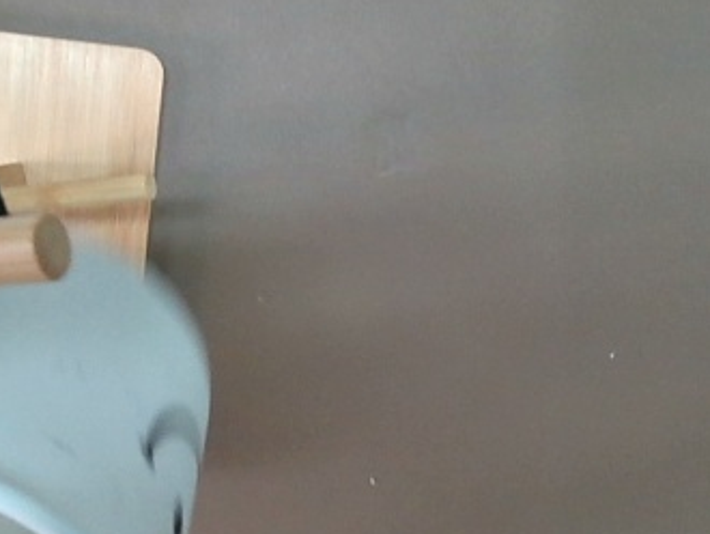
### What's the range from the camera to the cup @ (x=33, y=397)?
14.1 cm

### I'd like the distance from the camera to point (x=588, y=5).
46.9 cm

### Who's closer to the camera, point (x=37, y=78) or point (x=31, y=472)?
point (x=31, y=472)

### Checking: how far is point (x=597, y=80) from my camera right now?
47.5 cm

